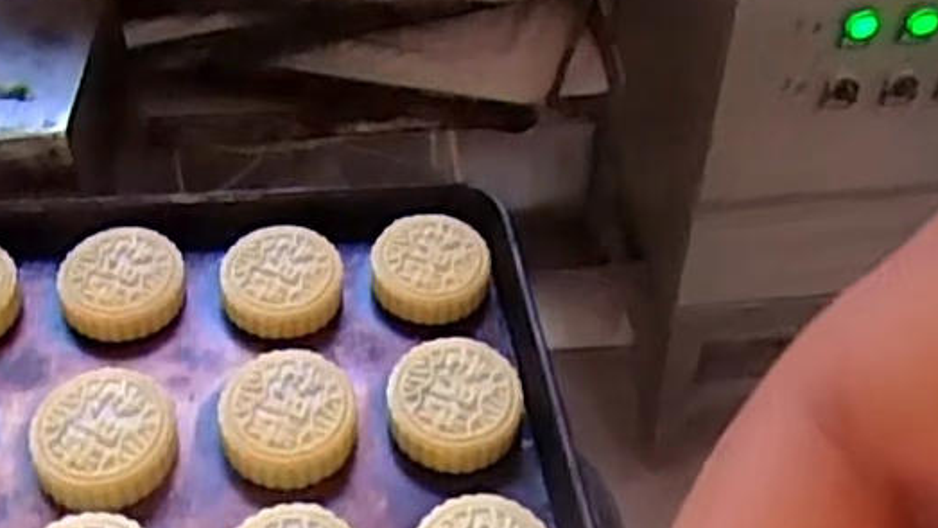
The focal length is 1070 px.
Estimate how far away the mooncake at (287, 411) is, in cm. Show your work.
Edge pixels: (287, 349), (287, 492)
Physical size: about 7.6 cm
Size in the image = 492 - 349 = 143 px
Distance = focal length * physical size / size in the image = 1070 * 7.6 / 143 = 56.9 cm
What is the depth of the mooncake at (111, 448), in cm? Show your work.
Edge pixels: (28, 440), (177, 440)
Physical size: about 7.7 cm
Size in the image = 177 - 28 = 149 px
Distance = focal length * physical size / size in the image = 1070 * 7.7 / 149 = 55.3 cm
